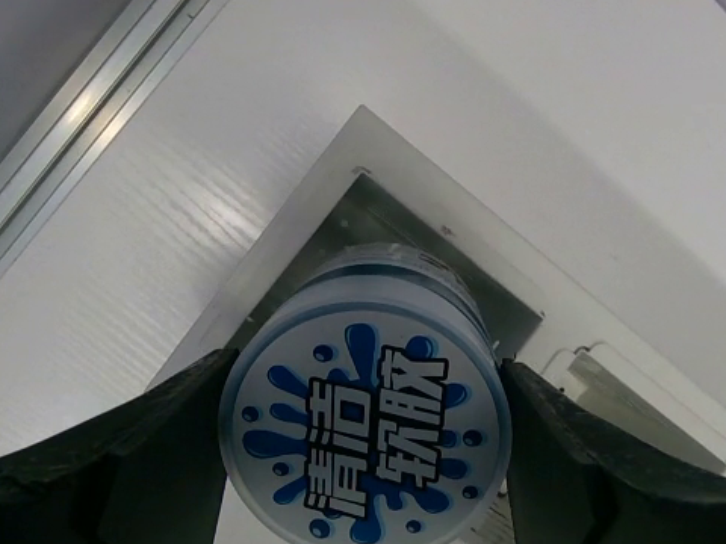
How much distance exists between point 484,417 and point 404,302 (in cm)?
2.9

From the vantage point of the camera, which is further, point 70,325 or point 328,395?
point 70,325

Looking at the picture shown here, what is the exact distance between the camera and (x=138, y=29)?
30.5 cm

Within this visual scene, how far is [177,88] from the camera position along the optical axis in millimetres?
292

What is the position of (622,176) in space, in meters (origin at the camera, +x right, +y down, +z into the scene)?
(0.144, -0.053, 0.324)

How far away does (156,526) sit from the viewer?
9.6 cm

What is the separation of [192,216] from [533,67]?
19.2cm

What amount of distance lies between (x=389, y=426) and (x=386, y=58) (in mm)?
230

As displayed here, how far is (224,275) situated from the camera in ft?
0.986

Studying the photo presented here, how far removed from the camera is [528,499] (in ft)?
0.353

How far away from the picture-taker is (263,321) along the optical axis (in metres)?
0.177

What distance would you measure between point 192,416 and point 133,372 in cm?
20.5

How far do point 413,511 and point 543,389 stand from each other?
39 mm

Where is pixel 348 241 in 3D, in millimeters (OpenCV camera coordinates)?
(-4, -9, 178)

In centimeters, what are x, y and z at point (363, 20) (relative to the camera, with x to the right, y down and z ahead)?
(0.1, -12.5, 30.1)

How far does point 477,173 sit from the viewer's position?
1.028 ft

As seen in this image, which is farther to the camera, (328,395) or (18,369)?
(18,369)

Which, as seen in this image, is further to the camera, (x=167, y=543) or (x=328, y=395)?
(x=328, y=395)

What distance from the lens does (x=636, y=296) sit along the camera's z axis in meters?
0.331

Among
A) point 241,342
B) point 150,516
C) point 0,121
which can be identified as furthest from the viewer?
point 0,121

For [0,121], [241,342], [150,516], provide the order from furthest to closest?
[0,121] > [241,342] > [150,516]

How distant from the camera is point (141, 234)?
0.966ft

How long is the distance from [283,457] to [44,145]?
24.1 cm
